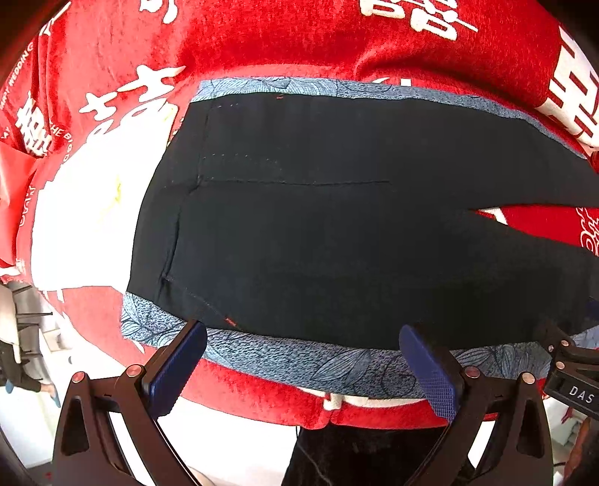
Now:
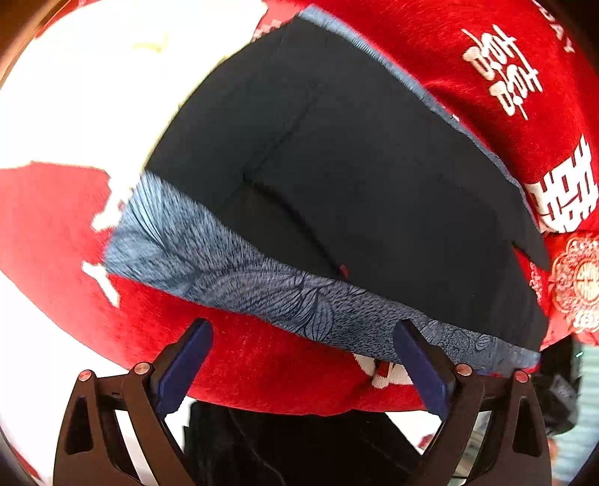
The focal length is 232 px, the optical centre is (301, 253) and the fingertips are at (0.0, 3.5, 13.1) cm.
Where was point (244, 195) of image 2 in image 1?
[167, 289]
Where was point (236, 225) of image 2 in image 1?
[165, 308]
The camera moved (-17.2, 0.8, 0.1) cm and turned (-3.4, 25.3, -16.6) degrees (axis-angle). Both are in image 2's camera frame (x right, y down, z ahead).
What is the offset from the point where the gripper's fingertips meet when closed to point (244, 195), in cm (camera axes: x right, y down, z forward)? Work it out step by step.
In image 1: (167, 289)
Lens distortion: too large to triangulate
Depth: about 11.7 cm
Right of the camera: about -3.0 cm
Down from the camera: about -3.1 cm
From the fingertips = (right, down, depth) - fingertips = (-3.0, -3.1, 11.7) - (0.0, 3.5, 13.1) = (-3.0, -6.6, -1.4) cm
Between the fingers? no
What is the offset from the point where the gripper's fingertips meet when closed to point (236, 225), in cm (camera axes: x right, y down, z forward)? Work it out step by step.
In image 1: (165, 308)
Lens distortion: too large to triangulate
Depth: about 11.4 cm
Right of the camera = (x - centre x) * depth / focal length = (236 - 301) * 11.4 / 232 = -3.2 cm
Down from the camera = (y - centre y) * depth / focal length = (225 - 253) * 11.4 / 232 = -1.4 cm
From the fingertips = (right, down, depth) - fingertips = (-3.2, -1.4, 11.4) - (0.0, 3.5, 13.1) = (-3.2, -4.9, -1.7) cm
Between the fingers? no
